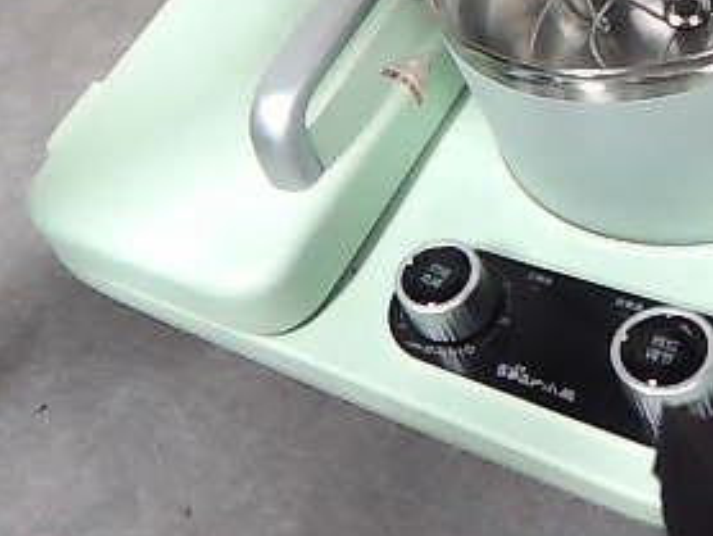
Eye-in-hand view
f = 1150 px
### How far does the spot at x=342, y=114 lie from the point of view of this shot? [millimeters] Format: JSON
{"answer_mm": 455}

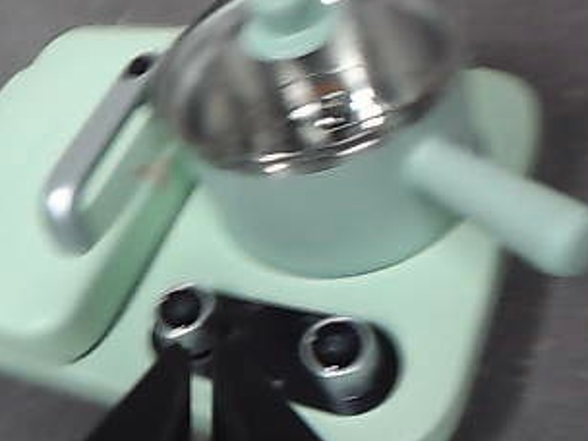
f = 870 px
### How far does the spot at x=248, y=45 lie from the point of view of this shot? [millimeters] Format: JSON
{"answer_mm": 418}

